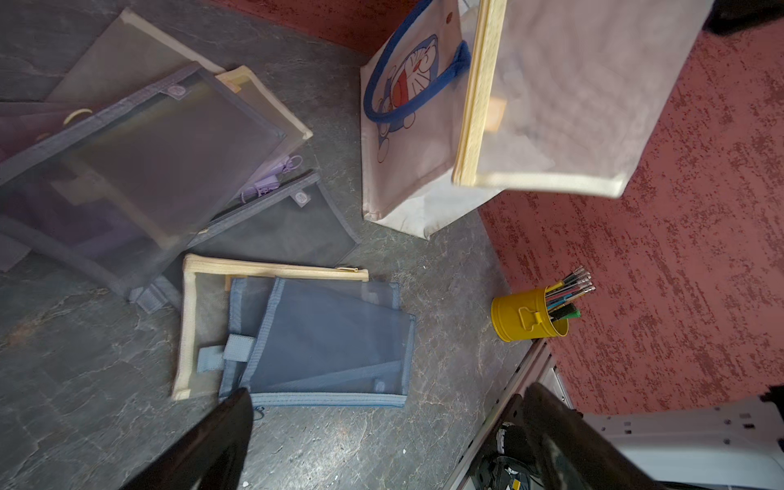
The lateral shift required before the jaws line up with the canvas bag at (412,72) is 3.3 cm right.
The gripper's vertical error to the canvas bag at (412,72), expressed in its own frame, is 11.5 cm up.
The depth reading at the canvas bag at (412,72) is 39.8 cm.
